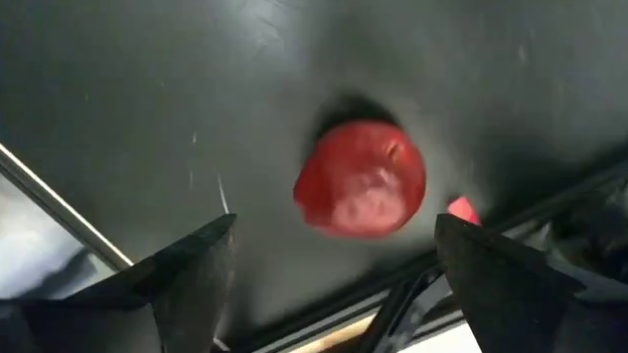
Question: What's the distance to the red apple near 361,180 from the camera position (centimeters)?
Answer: The depth is 19.2 centimeters.

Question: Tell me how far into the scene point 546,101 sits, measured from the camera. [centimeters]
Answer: Point 546,101 sits about 22.8 centimeters away.

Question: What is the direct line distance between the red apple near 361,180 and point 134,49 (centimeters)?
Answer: Just about 19.0 centimeters.

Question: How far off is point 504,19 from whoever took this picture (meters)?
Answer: Around 0.210 meters.

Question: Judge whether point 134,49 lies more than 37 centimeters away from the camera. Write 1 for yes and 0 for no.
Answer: 0

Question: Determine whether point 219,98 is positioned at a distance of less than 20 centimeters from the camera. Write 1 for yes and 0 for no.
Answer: 0

